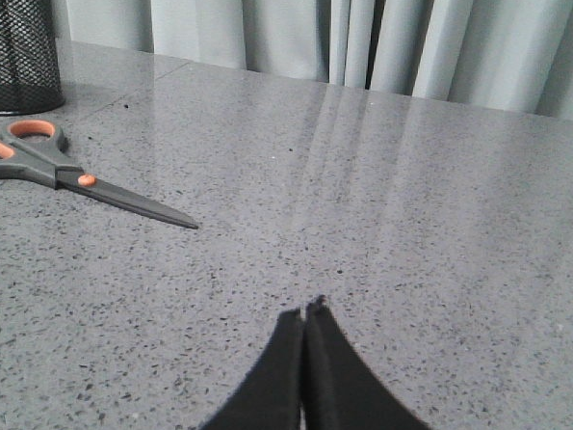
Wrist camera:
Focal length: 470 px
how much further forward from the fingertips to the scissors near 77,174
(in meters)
0.202 m.
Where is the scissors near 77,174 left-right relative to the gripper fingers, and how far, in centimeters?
14.7 cm to the left.
